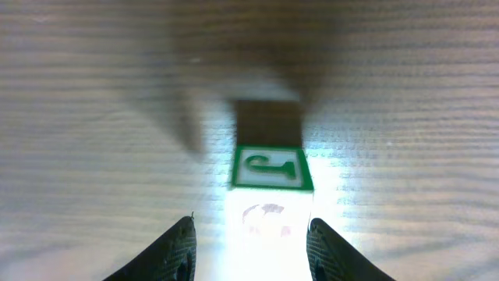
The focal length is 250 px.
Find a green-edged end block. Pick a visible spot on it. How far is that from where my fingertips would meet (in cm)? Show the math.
Where the fingertips would meet: at (249, 230), depth ≈ 9.5 cm
Green-edged end block: at (269, 167), depth ≈ 9.6 cm
Forward = object depth − fingertip depth = 9.6 − 9.5 = 0.1 cm
Right of the fingertips ≈ 0.8 cm
Down from the fingertips ≈ -2.4 cm
Straight-line distance = √(forward² + right² + down²) = √(0.1² + 0.8² + (-2.4)²) = 2.5 cm
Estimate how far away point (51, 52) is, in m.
0.09
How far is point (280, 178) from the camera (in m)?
0.09
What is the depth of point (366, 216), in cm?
12.9
